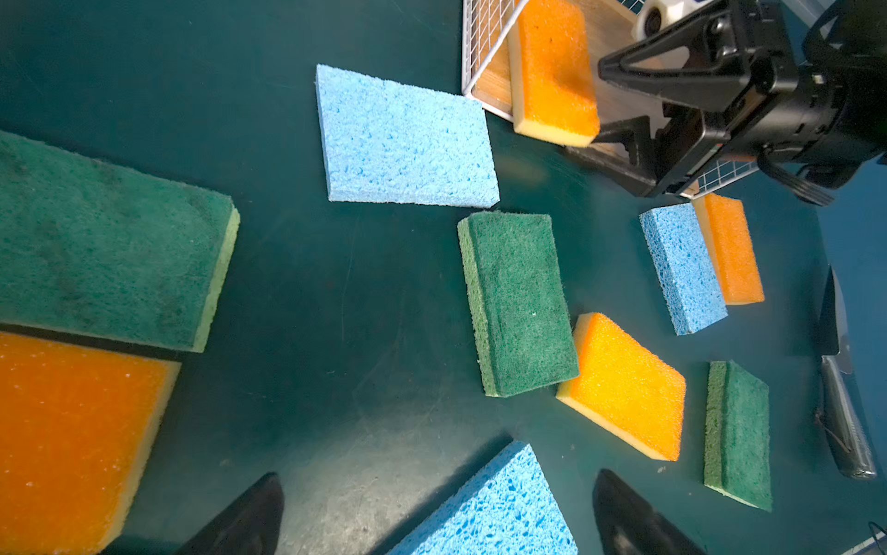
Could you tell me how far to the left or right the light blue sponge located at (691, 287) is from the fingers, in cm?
right by 24.6 centimeters
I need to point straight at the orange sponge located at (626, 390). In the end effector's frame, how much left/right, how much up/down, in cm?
right by 14.3 centimeters, down by 8.0 centimeters
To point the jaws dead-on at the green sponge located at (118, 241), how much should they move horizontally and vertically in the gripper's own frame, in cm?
left by 13.5 centimeters, up by 4.7 centimeters
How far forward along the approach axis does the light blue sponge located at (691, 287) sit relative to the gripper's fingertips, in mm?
210 millimeters
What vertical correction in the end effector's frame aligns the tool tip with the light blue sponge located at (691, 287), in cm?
down by 4.4 centimeters
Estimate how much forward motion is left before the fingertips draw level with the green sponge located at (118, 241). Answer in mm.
64 millimeters
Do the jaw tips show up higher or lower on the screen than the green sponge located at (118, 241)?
lower
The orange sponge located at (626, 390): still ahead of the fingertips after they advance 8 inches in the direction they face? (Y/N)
N
